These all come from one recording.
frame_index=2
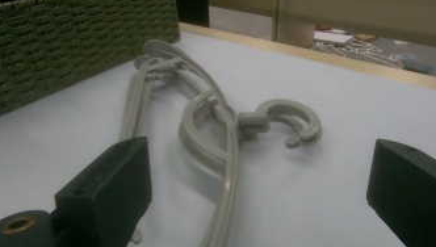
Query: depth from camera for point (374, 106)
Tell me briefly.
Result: Approximately 339mm.
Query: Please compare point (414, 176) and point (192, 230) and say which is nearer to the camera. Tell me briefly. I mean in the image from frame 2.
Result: That's point (414, 176).
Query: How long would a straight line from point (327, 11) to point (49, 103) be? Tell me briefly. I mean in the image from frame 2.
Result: Roughly 1539mm.
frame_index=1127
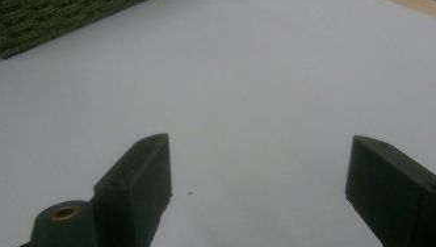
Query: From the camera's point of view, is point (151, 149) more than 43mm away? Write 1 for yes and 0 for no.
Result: 1
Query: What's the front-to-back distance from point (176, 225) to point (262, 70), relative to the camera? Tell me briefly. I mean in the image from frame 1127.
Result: 100mm.
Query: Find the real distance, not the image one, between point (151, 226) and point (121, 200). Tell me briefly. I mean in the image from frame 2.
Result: Best guess: 158mm.
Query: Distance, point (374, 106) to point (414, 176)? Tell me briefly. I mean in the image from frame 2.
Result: It's about 298mm.
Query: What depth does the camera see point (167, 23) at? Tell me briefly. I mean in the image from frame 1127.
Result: Depth: 356mm.
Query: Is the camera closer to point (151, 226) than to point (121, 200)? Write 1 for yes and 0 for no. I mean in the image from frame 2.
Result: 0
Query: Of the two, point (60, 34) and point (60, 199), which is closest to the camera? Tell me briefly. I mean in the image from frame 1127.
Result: That's point (60, 199).
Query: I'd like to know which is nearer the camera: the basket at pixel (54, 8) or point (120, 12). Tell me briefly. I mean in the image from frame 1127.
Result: Closer: the basket at pixel (54, 8)
